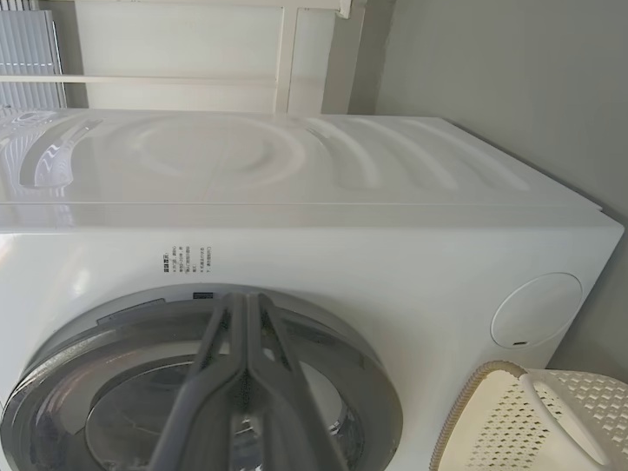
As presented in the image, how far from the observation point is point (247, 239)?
0.379 metres

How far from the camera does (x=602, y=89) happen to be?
52.2 cm

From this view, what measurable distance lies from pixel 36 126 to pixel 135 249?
299mm

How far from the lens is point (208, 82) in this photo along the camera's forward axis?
1.030 metres

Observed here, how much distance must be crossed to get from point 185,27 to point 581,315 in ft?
3.080

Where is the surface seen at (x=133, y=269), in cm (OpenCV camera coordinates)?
(-16.4, 3.2, 36.5)

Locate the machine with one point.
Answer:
[373,270]

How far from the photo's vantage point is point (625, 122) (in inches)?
19.55

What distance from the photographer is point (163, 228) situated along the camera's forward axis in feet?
1.177

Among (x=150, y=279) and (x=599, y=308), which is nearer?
(x=150, y=279)

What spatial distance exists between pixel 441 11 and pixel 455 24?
64 millimetres

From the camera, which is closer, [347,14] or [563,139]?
[563,139]

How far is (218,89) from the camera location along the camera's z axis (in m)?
1.049

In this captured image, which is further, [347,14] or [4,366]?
[347,14]

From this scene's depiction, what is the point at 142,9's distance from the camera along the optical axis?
91.8cm

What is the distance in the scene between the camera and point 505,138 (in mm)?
672

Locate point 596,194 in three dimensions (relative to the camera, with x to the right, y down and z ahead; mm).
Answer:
(310, -46, 530)

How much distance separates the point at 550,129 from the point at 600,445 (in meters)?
0.386
